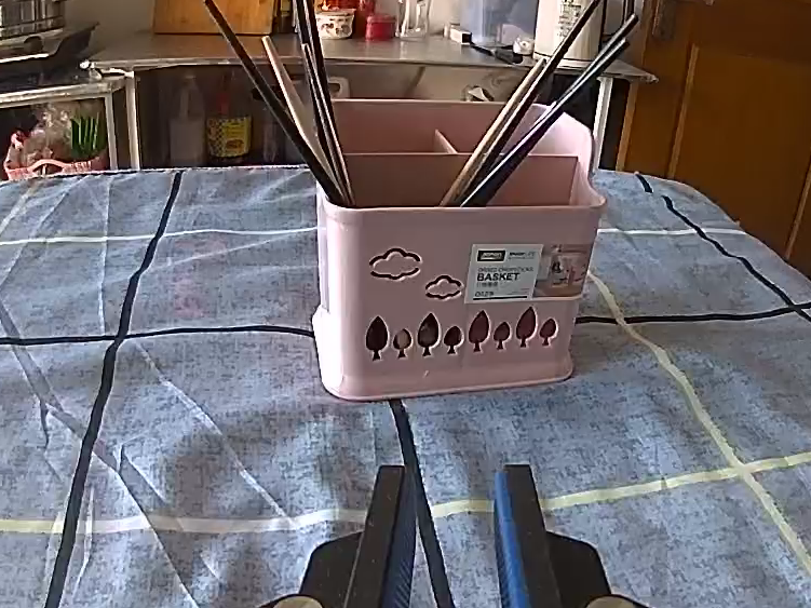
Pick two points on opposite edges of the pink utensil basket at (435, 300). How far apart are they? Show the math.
Actual span: about 17.2 cm
Edge pixels: (455, 391), (463, 102)
Span in the image = sqrt((463 - 455)^2 + (391 - 102)^2) = 289 px
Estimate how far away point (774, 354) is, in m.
0.428
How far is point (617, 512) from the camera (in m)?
0.298
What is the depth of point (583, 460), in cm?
32.8
